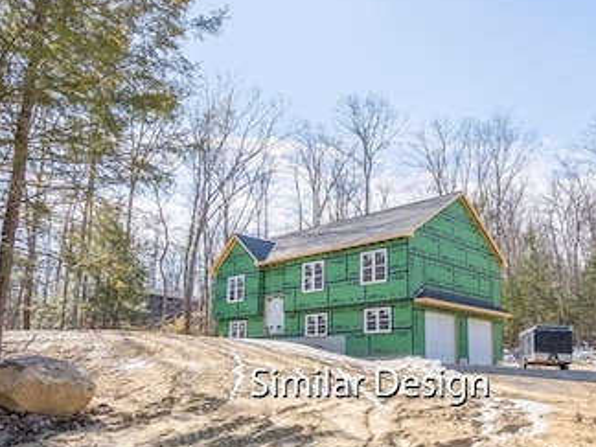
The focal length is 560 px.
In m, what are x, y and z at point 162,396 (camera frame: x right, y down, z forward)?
(-2.05, 2.70, 8.84)

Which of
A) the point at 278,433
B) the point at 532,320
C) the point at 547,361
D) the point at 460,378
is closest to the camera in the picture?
the point at 278,433

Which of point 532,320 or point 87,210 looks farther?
point 532,320

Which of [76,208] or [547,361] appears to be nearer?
[76,208]

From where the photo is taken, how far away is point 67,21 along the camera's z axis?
818 cm

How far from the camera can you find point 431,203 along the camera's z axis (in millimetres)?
23504

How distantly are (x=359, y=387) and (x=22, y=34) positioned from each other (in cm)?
763

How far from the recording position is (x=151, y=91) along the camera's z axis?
8961 mm

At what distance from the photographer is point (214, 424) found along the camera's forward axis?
7.13m

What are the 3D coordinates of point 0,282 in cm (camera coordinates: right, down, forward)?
(-427, 90, 875)

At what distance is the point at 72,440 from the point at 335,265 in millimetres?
16476

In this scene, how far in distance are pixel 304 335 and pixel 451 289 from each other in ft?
20.6

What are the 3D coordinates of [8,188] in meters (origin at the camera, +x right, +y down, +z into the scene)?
(-3.91, -0.44, 8.31)

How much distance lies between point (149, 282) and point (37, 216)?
25773 mm

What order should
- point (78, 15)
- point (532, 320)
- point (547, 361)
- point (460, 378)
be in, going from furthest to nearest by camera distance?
1. point (532, 320)
2. point (547, 361)
3. point (460, 378)
4. point (78, 15)

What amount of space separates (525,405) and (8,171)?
29.3 feet

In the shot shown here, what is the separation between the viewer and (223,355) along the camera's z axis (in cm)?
1295

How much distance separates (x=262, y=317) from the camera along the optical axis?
25176 millimetres

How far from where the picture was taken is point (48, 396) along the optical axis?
7438mm

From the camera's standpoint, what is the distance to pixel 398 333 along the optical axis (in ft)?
65.0

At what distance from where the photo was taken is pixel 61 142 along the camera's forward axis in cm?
815

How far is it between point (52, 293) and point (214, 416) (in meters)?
18.5
